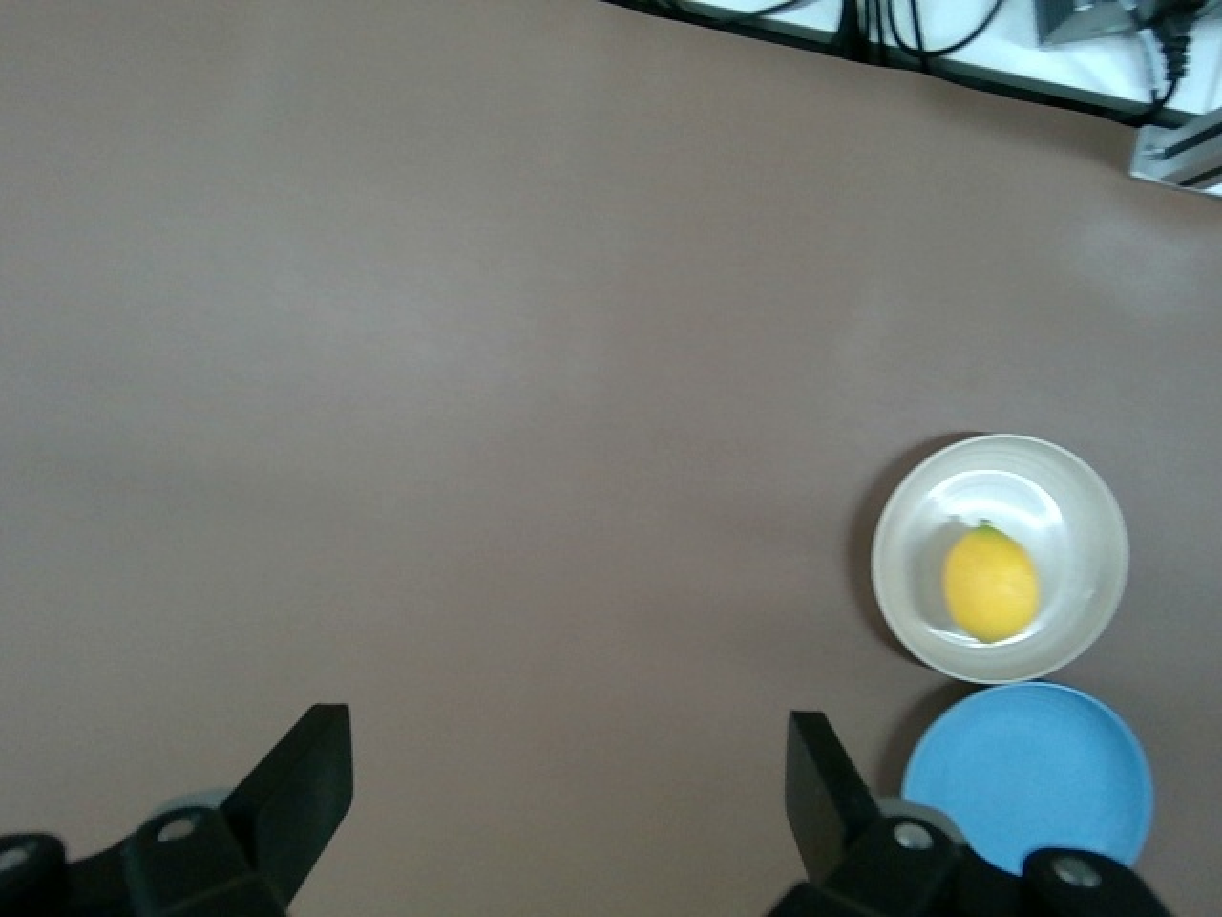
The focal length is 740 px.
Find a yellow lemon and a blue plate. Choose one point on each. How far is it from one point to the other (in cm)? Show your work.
Yellow lemon: pixel (991, 583), depth: about 53.3 cm
Blue plate: pixel (1032, 776), depth: about 60.5 cm
Difference across the image: about 18.5 cm
Depth difference = 60.5 - 53.3 = 7.2 cm
Straight-line distance = sqrt(difference across the image^2 + depth difference^2) = sqrt(18.5^2 + 7.2^2) = 19.9 cm
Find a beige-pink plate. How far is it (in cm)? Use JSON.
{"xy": [913, 526], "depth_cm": 58.6}
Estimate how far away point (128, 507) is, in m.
0.601
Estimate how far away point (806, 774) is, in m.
0.132
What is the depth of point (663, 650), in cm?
60.7
